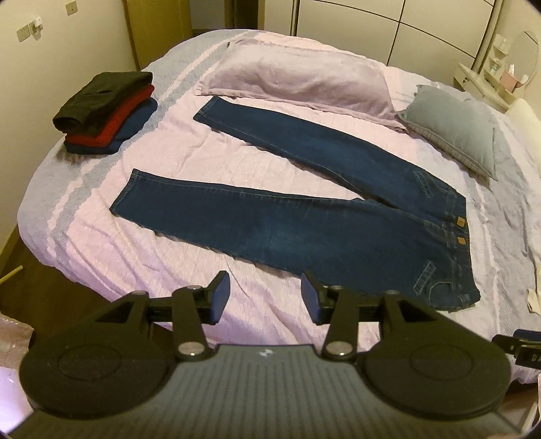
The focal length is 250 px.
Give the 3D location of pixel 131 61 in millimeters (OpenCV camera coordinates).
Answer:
(-1097, -1278, 1505)

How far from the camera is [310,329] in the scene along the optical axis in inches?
15.31

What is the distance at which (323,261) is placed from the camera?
453mm

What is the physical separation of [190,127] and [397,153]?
617 mm

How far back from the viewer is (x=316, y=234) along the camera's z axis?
48.4cm

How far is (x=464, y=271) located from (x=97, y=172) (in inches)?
36.85

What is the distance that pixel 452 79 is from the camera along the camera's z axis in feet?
4.409

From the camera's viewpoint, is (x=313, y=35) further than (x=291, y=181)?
Yes

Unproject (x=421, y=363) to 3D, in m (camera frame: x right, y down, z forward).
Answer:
(0.040, 0.037, 0.049)

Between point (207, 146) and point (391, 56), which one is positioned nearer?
point (207, 146)

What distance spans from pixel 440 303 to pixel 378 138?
512 millimetres

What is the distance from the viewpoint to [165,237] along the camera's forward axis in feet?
1.512

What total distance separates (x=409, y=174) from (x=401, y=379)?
700mm

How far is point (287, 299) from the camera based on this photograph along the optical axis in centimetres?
41.5

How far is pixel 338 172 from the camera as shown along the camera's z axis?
1.978ft

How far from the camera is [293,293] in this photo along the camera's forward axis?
0.422m

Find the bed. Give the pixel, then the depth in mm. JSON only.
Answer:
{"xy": [169, 280], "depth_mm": 414}

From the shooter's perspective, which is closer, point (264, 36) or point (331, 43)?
point (264, 36)
